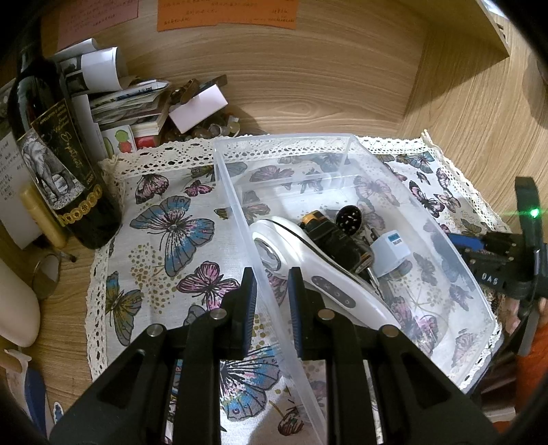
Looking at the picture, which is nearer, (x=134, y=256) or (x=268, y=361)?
(x=268, y=361)

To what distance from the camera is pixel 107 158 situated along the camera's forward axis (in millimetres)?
177

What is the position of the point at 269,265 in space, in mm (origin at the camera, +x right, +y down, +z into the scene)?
(-4, 35, 168)

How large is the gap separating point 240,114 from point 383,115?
1.070 feet

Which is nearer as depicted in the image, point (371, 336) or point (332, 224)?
point (371, 336)

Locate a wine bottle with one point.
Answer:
(58, 164)

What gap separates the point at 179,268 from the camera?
171mm

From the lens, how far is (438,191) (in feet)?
1.006

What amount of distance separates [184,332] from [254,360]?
0.084 metres

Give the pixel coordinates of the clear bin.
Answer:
(480,301)

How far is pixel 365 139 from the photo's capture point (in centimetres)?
33.3

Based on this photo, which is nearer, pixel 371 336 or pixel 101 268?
pixel 371 336

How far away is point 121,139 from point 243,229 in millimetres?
189

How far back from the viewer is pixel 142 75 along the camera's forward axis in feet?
0.679

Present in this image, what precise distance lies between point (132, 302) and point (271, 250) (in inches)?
5.18

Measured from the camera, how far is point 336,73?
0.302m

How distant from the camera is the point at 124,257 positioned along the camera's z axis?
16.9 cm

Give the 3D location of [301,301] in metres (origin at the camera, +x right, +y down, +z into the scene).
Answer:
(0.012, 0.035, 0.087)

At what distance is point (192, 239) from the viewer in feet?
0.629
